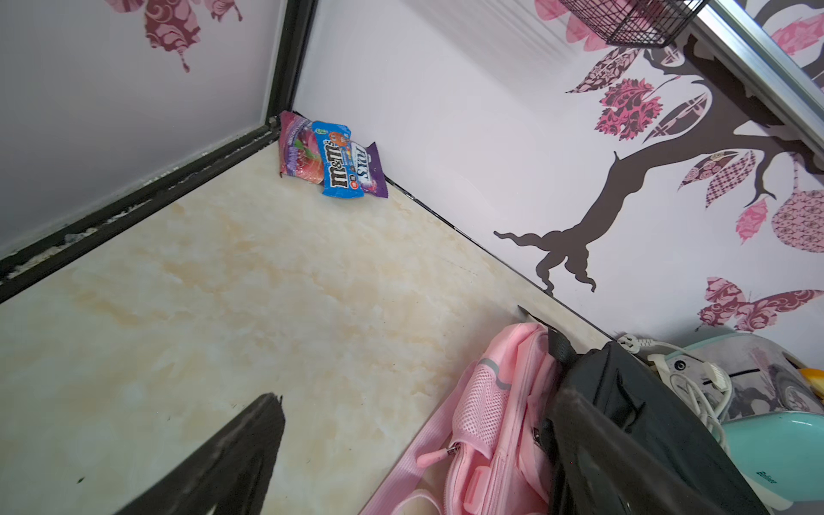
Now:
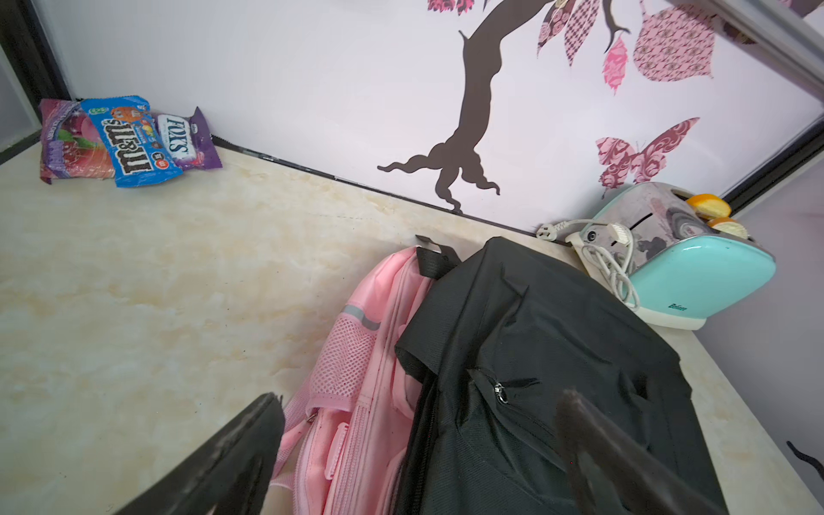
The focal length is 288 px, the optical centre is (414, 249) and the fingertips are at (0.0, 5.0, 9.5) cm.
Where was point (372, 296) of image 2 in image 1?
[504, 357]
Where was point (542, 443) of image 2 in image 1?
out of view
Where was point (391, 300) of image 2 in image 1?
[521, 368]
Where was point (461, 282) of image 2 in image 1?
[591, 377]
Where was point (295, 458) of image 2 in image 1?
[439, 481]
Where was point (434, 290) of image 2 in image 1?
[571, 376]
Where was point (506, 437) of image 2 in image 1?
out of view
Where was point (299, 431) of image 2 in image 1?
[439, 456]
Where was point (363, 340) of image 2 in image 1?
[496, 396]
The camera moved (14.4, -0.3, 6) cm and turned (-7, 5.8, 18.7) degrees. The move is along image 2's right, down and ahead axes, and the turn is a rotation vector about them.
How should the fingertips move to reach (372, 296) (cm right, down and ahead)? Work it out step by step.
In image 1: (504, 357)
Lens distortion: small
With the camera's turn undone = (504, 357) rotated by (7, -5.8, -18.7) degrees = (493, 289)
Disparity in x = 493 - 372 = 121 px
Pixels from centre = 493 - 414 = 79 px
Depth = (focal length * move right - pixels from centre * move ahead) / disparity = (288 * 14.4 - 79 * 6) / 121 = (4147.2 - 474) / 121 = 3673.2 / 121 = 30.4 cm
Right of the camera ~ -4.4 cm
Down from the camera ~ 4.7 cm
Offset = (right, down, depth) - fingertips = (-4.4, 4.7, 30.4) - (0.0, 5.0, 9.5) = (-4.4, -0.3, 20.9) cm
Between the fingers? no
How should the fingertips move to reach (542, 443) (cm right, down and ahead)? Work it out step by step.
In image 1: out of view, so can't triangulate
Estimated depth ~ 23.4 cm
Right of the camera ~ 10.5 cm
Down from the camera ~ 14.8 cm
Offset = (right, down, depth) - fingertips = (10.5, 14.8, 23.4) - (0.0, 5.0, 9.5) = (10.5, 9.8, 13.9) cm
Between the fingers? no
